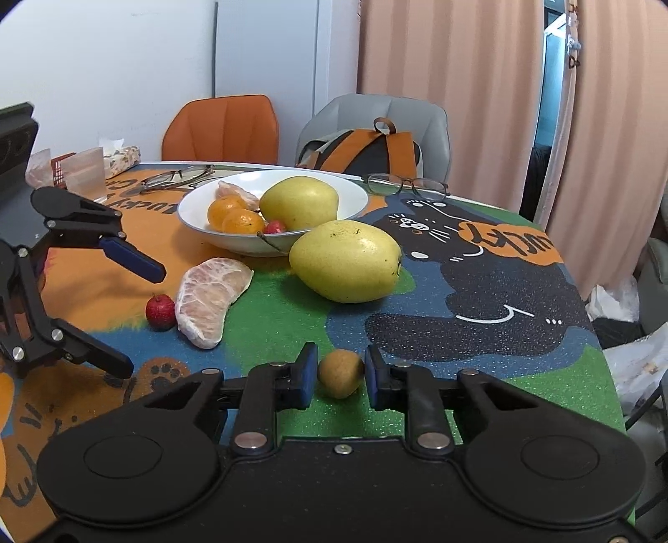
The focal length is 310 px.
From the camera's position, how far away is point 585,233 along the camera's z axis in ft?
4.230

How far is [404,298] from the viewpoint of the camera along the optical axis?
24.6cm

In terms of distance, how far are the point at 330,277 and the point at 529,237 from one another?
0.322m

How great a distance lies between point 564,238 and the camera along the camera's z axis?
1.354 m

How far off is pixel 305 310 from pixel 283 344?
0.038m

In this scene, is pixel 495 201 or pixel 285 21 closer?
pixel 285 21

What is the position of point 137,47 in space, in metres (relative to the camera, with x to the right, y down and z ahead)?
(-0.730, -0.809, 0.690)

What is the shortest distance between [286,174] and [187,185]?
209 millimetres

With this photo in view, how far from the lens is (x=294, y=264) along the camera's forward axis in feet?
0.737

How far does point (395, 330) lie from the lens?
0.705 ft

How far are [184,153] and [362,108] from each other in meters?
0.699

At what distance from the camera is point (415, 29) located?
1128 millimetres

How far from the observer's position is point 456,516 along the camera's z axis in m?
0.034

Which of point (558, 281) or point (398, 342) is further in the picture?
point (558, 281)

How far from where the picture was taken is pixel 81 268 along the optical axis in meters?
0.252

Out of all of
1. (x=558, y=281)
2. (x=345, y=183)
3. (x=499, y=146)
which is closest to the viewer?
(x=558, y=281)

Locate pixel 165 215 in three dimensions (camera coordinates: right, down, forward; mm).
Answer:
(-239, -81, 366)

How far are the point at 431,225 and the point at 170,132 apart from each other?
1.113 m

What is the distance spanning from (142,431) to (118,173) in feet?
2.583

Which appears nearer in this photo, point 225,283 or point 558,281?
point 225,283

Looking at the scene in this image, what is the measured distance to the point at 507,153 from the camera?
128.5 cm

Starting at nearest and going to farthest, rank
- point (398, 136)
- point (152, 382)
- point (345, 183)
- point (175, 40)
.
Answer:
point (152, 382), point (345, 183), point (398, 136), point (175, 40)

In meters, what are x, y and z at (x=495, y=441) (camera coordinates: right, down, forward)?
(0.031, 0.033, 0.051)
